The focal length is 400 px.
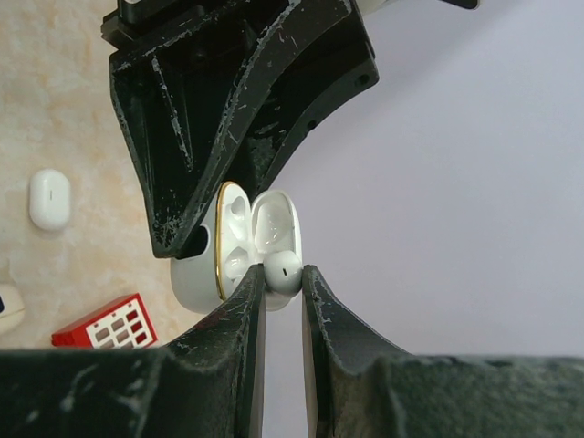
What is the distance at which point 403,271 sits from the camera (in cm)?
63.6

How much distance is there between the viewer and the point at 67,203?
43.2cm

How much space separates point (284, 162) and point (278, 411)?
0.615 m

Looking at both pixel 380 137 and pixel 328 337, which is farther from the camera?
pixel 380 137

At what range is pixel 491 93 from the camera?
63.0 centimetres

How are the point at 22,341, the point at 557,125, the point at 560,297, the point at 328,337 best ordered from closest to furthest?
the point at 328,337 < the point at 22,341 < the point at 560,297 < the point at 557,125

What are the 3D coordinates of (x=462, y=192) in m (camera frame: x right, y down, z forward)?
(0.270, -0.043, 0.620)

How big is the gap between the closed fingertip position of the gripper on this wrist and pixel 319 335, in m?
0.064

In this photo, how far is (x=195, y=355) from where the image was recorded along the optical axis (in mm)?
72

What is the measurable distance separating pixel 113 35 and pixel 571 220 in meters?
0.610

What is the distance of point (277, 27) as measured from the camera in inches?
5.39

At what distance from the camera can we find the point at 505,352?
55.1 cm

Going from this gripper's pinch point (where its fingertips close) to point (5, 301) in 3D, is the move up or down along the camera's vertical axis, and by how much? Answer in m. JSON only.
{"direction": "down", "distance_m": 0.052}

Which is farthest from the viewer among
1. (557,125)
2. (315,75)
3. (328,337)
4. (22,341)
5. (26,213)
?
(557,125)

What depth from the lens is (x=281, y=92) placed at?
0.606ft

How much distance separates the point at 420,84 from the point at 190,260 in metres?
0.648

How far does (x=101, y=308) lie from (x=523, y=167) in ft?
1.994

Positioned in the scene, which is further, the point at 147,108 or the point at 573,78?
the point at 573,78

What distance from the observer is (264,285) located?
0.420ft

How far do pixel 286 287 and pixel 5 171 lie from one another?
0.395m

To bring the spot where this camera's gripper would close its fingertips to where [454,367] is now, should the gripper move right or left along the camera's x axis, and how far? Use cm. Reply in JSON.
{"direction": "right", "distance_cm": 1.6}

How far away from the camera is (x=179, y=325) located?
22.20 inches

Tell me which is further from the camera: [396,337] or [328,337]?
[396,337]

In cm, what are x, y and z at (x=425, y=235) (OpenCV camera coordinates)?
(21.5, 2.7, 63.1)

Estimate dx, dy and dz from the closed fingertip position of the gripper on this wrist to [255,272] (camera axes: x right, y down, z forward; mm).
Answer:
(-10, -3, -14)

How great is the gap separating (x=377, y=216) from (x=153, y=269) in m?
0.368

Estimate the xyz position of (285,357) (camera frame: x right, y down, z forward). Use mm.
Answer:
(-12, 246, 700)
